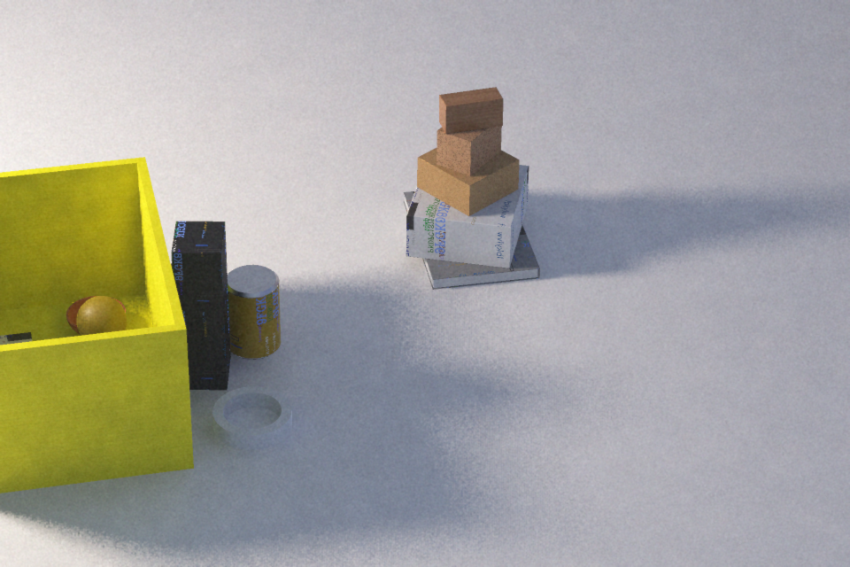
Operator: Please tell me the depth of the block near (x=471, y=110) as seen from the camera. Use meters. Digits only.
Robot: 3.55
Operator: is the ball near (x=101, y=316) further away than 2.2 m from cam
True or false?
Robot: true
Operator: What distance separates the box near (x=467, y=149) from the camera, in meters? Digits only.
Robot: 3.55
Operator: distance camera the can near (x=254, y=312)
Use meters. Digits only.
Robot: 3.41
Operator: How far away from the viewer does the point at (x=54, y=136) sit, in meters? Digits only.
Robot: 3.91
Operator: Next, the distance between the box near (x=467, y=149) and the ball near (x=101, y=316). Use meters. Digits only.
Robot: 0.56
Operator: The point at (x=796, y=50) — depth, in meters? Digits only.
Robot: 4.15
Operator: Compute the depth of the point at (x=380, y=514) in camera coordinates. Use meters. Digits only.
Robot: 3.20
